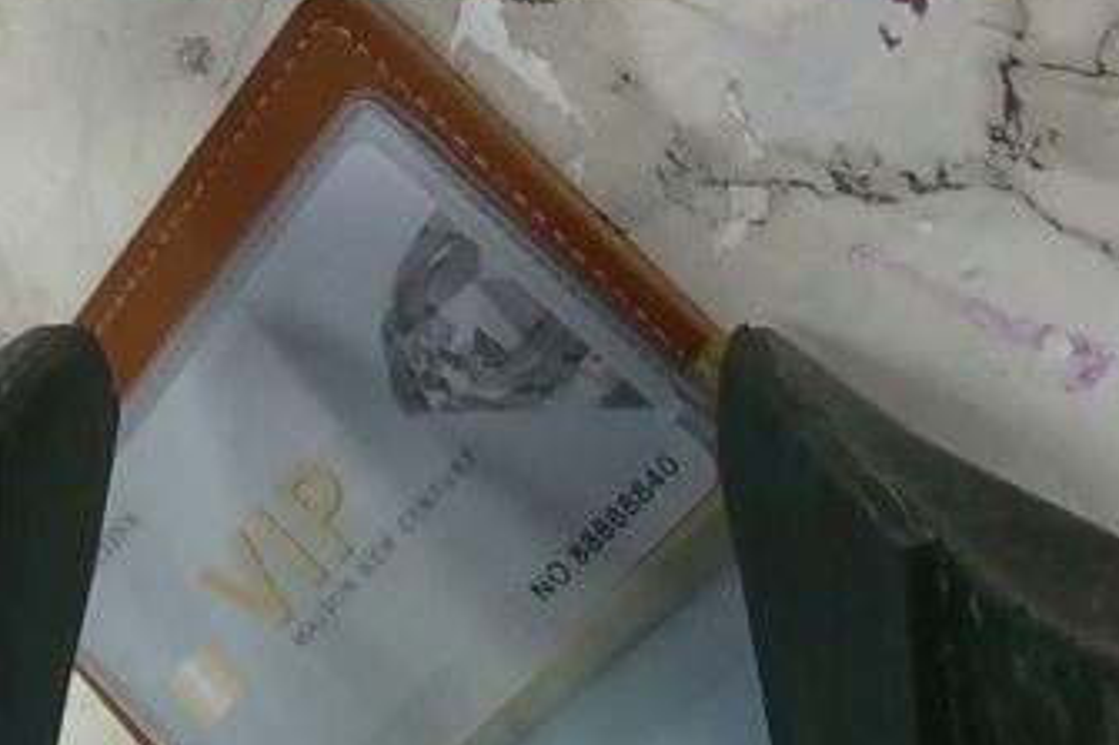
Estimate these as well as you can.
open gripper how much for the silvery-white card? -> Somewhere near 2.3 inches.
